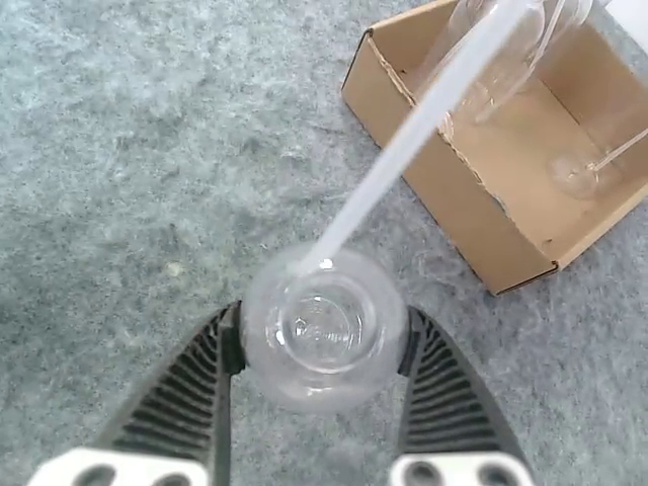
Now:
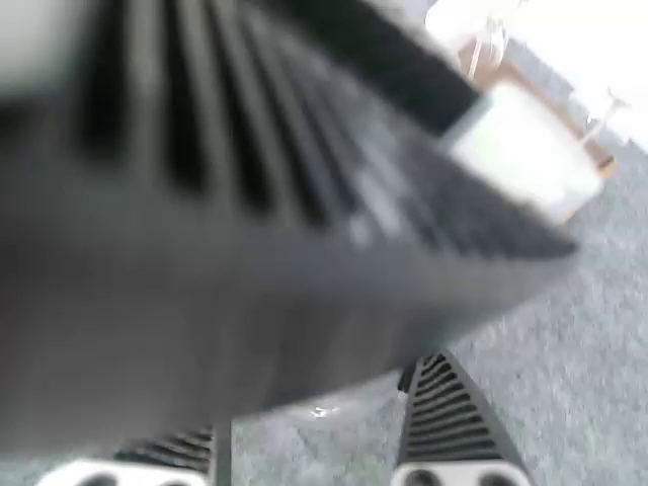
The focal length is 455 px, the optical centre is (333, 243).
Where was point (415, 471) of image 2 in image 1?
on the gripper
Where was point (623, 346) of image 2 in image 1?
out of view
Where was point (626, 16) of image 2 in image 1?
out of view
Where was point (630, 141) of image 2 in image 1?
out of view
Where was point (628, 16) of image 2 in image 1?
out of view
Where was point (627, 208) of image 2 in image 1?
out of view
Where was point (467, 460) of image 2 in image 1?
on the gripper
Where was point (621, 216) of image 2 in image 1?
out of view
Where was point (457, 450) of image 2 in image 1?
on the gripper
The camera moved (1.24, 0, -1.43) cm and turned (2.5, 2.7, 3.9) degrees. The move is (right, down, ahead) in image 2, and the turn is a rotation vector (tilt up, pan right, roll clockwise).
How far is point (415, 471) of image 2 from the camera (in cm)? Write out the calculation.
In image 1: it moves with the camera, so can't triangulate
Depth ≈ 7.8 cm
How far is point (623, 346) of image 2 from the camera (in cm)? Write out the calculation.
In image 1: out of view, so can't triangulate
Depth ≈ 28.7 cm
